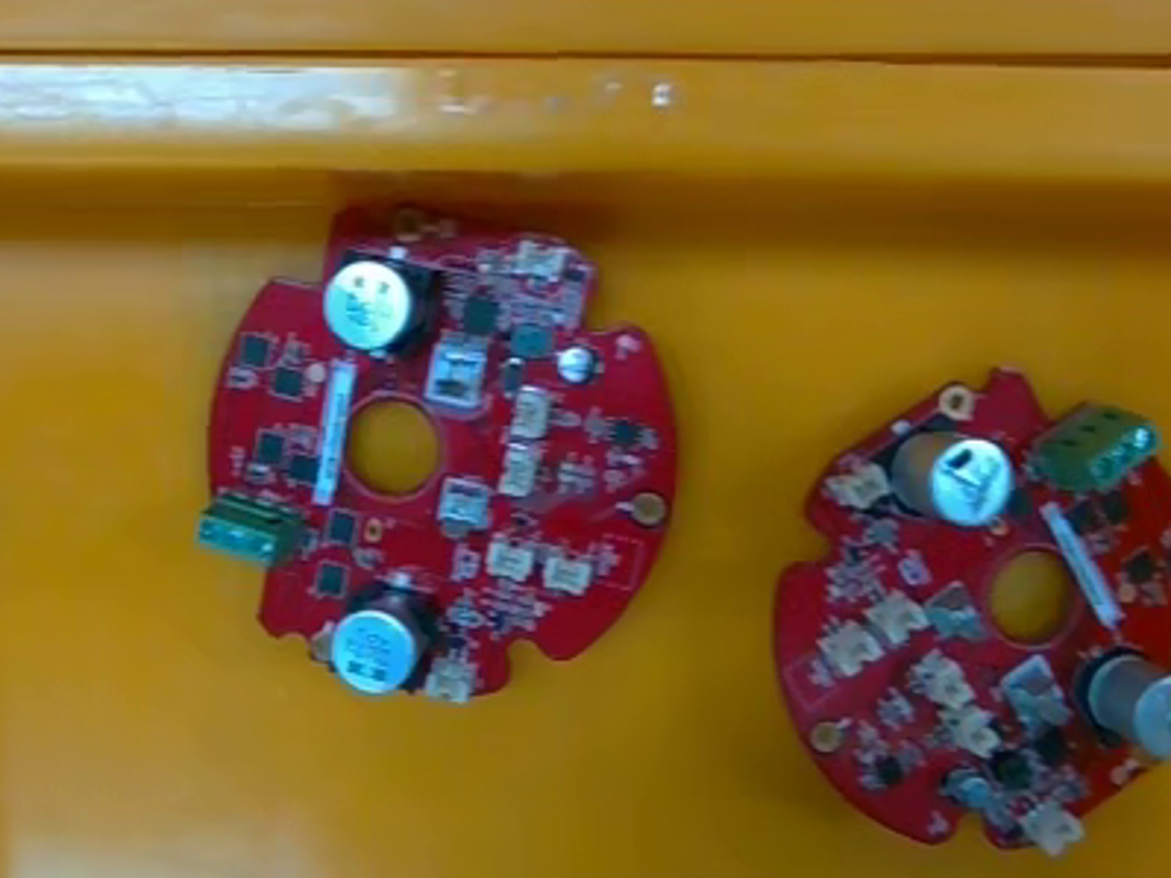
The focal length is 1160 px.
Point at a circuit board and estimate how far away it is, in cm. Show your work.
Position in the image: (893, 665)
Edges: (902, 831), (1061, 420)
Size in the image = √((1061 - 902)² + (831 - 420)²) = 441 px
Actual size ≈ 8.7 cm
Distance from the camera = focal length × actual size / size in the image = 1160 × 8.7 / 441 = 22.9 cm
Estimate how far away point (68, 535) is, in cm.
23.4
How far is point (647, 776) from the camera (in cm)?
24.1
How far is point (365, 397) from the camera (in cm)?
22.3
